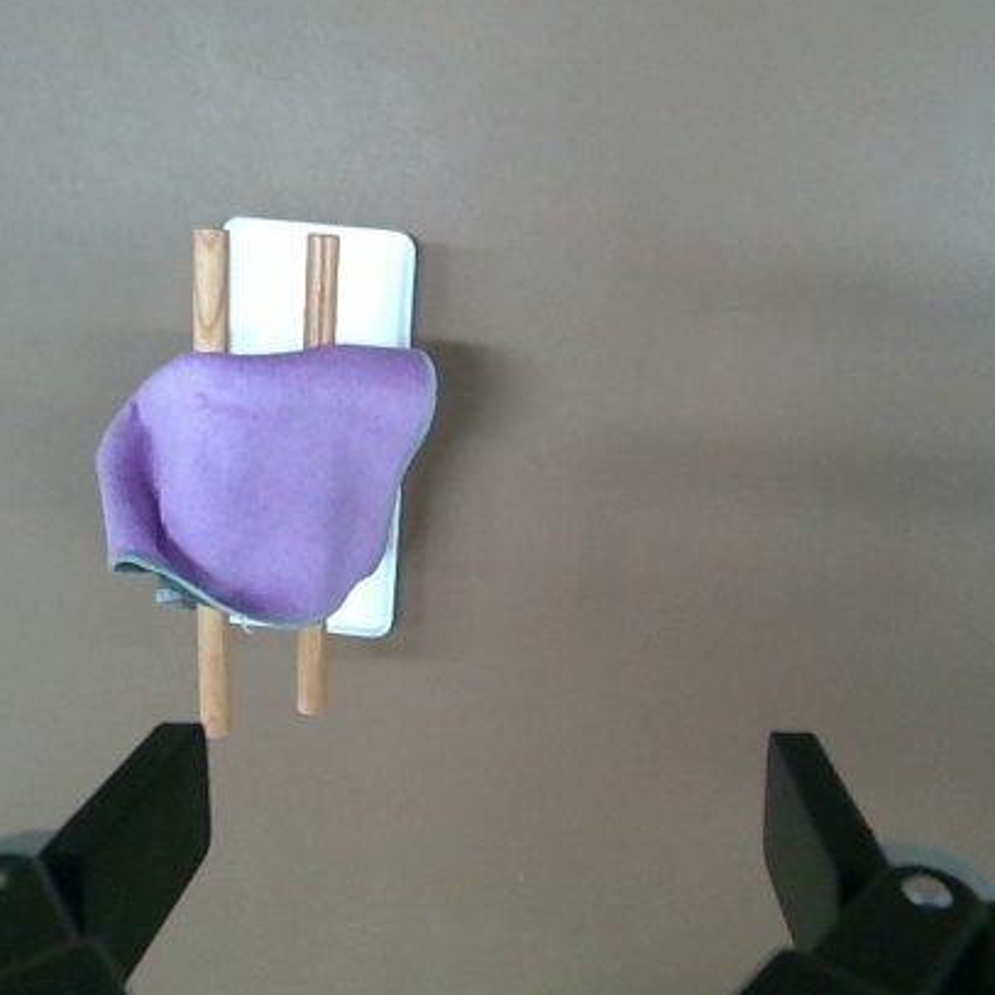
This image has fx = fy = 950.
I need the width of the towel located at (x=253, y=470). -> 13.9 centimeters.
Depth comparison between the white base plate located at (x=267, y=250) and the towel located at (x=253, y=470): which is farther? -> The white base plate.
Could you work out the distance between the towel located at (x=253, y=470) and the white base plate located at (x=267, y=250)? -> 15.6 centimeters.
